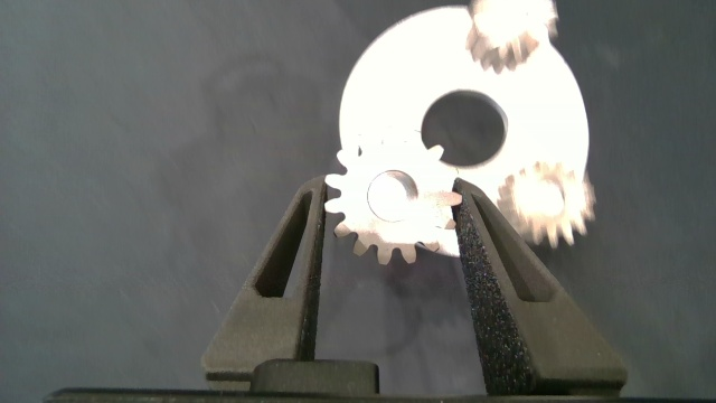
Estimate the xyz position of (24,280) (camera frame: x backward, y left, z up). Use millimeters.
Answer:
(-208, 193, -46)

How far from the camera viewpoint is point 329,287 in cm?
20.6

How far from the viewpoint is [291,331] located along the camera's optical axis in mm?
69

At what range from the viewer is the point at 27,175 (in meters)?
0.21

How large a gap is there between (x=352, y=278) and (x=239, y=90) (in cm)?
13.0

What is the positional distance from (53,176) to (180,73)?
0.10 meters

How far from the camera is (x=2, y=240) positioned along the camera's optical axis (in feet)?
0.69

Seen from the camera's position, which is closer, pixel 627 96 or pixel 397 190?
pixel 397 190

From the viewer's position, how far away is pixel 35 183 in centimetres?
21.3

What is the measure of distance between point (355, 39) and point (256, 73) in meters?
0.06

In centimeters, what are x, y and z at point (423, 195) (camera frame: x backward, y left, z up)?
(-11.1, -2.0, 0.2)

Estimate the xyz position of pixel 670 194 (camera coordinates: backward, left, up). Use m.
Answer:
(-0.212, -0.185, 0.004)

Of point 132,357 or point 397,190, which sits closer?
point 397,190

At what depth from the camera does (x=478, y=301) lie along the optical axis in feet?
0.31

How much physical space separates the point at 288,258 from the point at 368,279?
118 millimetres

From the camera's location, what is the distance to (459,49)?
215 millimetres

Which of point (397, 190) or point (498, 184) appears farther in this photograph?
point (498, 184)

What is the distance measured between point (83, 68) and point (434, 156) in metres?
0.23

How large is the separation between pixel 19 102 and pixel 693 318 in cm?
41.6

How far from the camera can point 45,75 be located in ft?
0.72

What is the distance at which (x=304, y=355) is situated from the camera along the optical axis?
0.07 m
